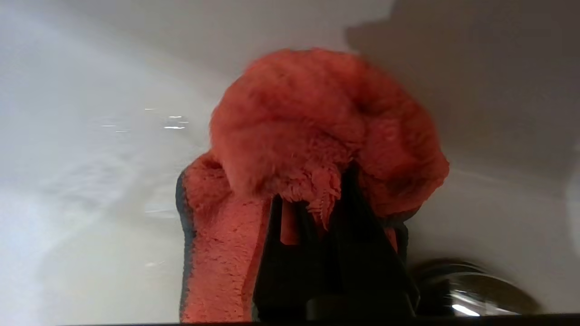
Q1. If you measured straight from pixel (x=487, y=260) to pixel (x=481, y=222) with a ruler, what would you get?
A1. Around 0.013 meters

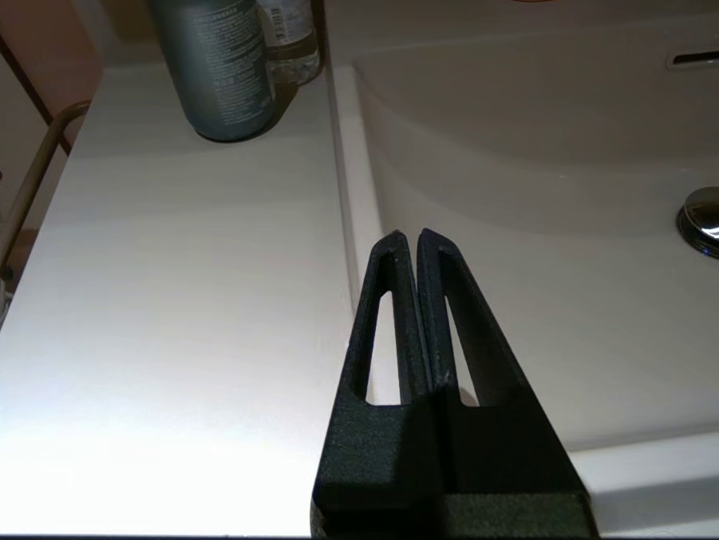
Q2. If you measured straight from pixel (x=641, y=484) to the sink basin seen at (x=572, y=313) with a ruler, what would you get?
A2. Around 0.194 meters

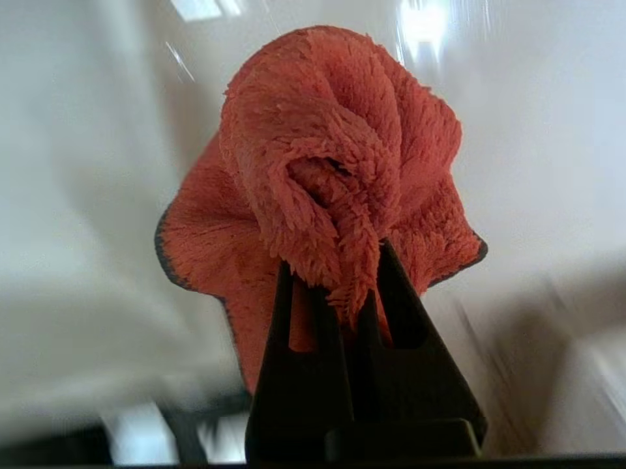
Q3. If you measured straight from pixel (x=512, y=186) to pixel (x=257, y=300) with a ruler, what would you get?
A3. Around 0.259 meters

